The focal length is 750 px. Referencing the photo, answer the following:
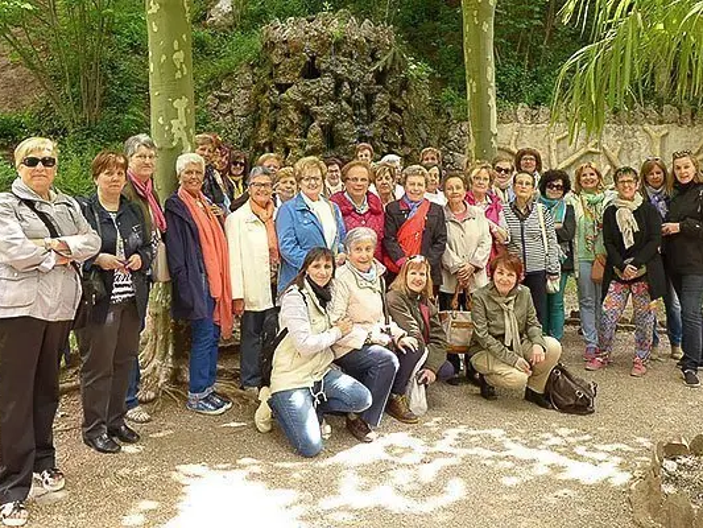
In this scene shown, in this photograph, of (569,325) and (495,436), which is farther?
(569,325)

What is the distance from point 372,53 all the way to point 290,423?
785 cm

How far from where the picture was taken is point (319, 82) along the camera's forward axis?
1059cm

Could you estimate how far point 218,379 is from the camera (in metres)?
5.73

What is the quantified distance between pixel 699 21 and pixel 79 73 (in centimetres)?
1195

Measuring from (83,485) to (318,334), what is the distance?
61.1 inches

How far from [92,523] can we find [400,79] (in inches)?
360

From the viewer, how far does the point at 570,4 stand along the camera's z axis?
3.74 metres

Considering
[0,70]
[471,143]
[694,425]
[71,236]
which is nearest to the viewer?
[71,236]

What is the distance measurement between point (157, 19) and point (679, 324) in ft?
16.6

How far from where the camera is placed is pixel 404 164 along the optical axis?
11.2 m

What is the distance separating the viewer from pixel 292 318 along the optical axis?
4.55m

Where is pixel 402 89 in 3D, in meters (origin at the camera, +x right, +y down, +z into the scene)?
(0.79, -2.70, 11.63)

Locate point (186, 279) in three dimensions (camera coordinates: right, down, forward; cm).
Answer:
(-107, 10, 488)

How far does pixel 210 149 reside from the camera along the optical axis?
5.87 metres

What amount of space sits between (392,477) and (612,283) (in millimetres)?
3016

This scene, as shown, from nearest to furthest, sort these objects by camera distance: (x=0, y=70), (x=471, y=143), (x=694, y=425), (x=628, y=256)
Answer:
(x=694, y=425) < (x=628, y=256) < (x=471, y=143) < (x=0, y=70)

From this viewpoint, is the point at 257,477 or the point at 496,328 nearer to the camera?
the point at 257,477

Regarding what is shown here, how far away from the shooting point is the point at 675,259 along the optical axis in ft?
19.6

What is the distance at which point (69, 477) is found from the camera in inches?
159

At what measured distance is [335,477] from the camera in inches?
162

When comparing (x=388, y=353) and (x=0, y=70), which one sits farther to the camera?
(x=0, y=70)

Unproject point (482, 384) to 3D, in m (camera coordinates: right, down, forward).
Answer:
(0.97, 0.89, 5.58)
